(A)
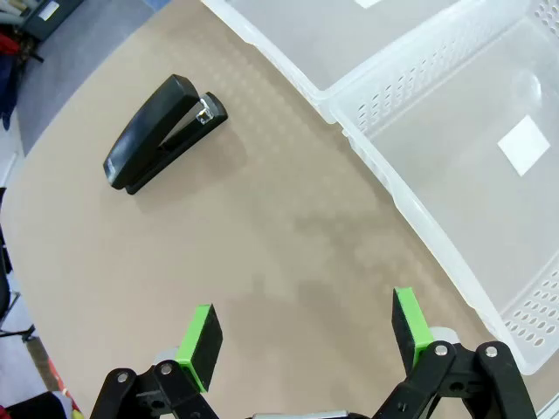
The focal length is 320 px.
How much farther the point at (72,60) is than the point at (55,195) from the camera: one hundred thirty centimetres.
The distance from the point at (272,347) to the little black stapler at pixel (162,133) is nineteen centimetres.
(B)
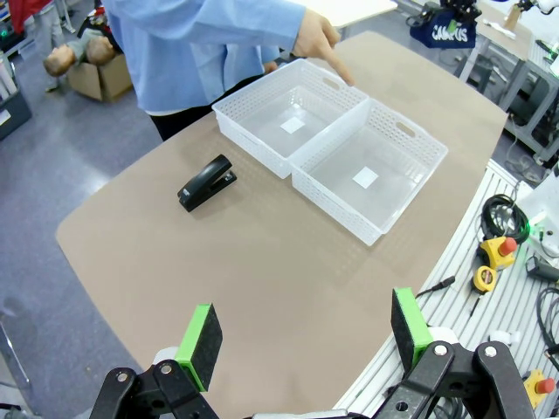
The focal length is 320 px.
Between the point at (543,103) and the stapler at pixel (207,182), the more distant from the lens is the point at (543,103).
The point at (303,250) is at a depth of fifty-five centimetres.
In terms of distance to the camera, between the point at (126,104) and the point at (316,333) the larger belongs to the point at (126,104).
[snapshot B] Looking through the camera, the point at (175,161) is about sixty-four centimetres away.
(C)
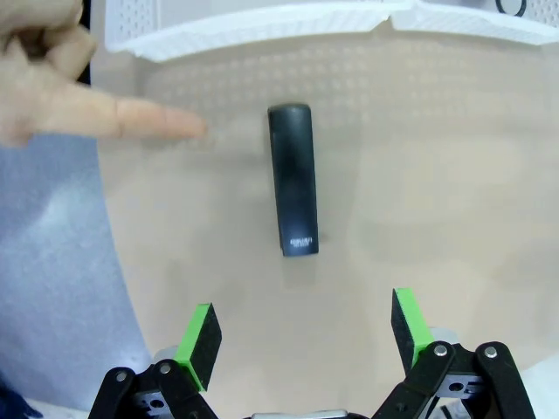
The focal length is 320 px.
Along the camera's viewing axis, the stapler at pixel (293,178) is twenty-one centimetres out.
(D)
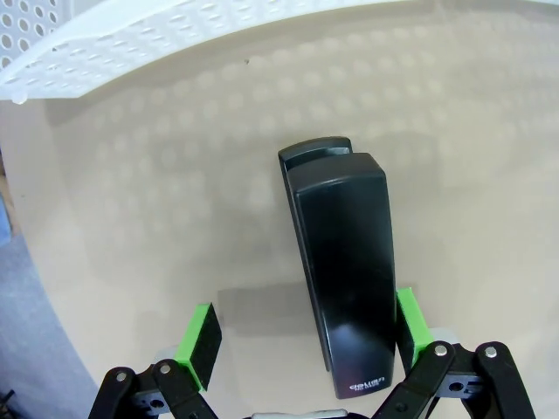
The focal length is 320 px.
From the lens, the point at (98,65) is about ten centimetres away.
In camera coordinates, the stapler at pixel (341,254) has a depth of nine centimetres.
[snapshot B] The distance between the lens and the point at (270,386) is forty-three centimetres.
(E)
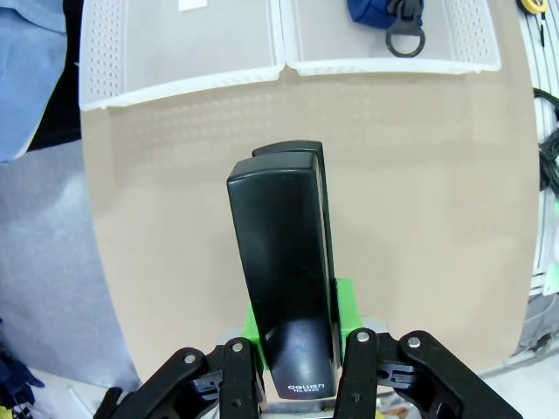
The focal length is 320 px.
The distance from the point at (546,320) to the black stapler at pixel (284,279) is one hundred seventy-one centimetres.
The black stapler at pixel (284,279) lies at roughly ten centimetres from the camera.
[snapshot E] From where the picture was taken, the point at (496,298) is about thirty-six centimetres away.
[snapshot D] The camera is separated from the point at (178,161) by fourteen centimetres.
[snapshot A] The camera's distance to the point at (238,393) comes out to twenty-five centimetres.
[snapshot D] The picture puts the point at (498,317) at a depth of sixteen centimetres.
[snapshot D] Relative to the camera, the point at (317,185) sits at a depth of nine centimetres.
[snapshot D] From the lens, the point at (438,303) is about sixteen centimetres away.
